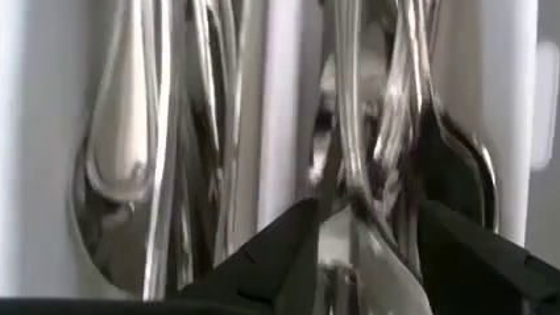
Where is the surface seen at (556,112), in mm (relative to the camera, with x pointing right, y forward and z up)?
(94, 137, 15)

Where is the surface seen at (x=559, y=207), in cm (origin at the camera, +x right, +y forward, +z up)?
(9.8, 14.1, -1.8)

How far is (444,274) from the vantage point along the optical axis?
84 mm

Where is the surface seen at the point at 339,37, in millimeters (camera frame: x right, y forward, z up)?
(15, 107, 30)

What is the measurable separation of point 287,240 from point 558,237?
11.4 centimetres

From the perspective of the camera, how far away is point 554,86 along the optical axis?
5.34 inches

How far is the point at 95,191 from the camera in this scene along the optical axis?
114mm

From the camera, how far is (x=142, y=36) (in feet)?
0.36

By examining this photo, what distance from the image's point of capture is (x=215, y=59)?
10.9 centimetres

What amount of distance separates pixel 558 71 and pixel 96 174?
146 mm

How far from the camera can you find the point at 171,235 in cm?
11.4

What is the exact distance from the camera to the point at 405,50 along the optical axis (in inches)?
4.21

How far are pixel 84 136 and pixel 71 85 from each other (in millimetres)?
13

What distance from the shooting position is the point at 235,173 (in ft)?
0.37

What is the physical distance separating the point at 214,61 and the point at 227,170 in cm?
2.8

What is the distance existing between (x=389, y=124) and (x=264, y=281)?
59mm

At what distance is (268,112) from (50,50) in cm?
5.5

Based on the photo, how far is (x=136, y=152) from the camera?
0.11 meters
